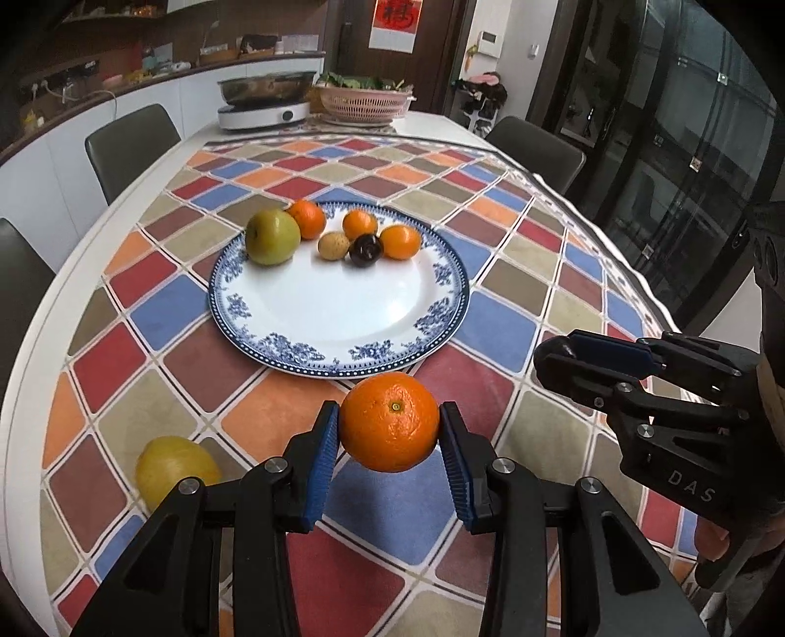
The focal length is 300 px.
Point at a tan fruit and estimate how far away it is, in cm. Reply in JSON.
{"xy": [333, 244], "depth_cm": 24.5}
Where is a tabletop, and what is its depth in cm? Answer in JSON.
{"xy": [490, 304], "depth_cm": 25.6}
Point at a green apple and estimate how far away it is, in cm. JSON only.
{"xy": [273, 236], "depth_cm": 21.7}
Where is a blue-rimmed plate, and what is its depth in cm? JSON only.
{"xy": [339, 365], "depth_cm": 18.2}
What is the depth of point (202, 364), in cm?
17.8
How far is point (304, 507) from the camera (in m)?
0.06
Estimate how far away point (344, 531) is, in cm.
13.1
